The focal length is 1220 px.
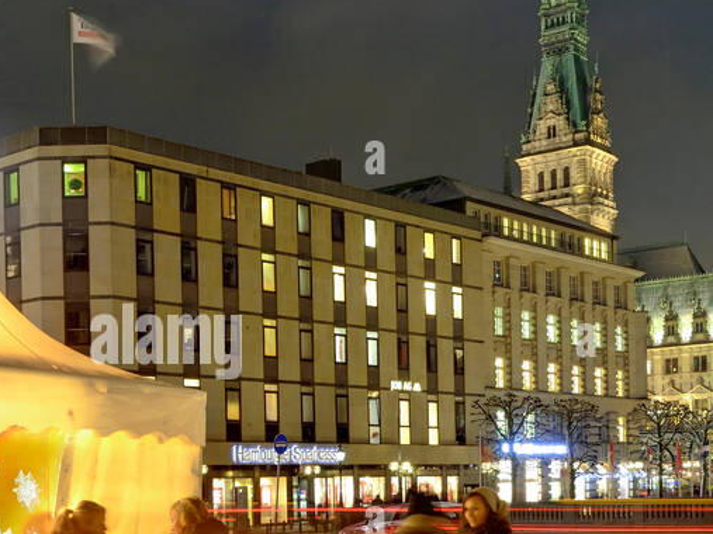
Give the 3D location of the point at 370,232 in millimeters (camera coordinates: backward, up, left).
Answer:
(-69861, 1875, -672)

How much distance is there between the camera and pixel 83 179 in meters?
55.3

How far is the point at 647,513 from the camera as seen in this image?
148 ft

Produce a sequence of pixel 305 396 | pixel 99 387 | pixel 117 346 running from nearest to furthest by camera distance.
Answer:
pixel 99 387, pixel 117 346, pixel 305 396

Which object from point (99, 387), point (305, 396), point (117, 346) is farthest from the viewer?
point (305, 396)

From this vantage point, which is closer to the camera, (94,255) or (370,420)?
(94,255)

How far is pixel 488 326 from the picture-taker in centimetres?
7955

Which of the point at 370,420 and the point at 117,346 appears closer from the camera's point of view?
the point at 117,346

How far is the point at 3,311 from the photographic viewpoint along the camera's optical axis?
11.8m

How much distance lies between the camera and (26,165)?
5539cm

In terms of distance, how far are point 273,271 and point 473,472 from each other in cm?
2171

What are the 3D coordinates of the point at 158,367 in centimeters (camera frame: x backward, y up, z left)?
(-5524, -453, 903)

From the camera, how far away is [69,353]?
1232 cm

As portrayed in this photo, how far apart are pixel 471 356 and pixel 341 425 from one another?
1419cm

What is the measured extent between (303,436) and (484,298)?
20508mm

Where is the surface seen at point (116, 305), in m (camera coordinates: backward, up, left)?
(-54.89, -1.68, 10.90)

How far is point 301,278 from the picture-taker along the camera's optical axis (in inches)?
2554

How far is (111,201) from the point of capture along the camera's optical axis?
55434 millimetres

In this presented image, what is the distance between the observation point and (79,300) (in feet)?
180

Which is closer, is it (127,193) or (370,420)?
(127,193)

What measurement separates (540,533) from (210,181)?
27.8 meters

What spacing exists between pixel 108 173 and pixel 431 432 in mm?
27628

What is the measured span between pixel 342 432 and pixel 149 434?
55046mm
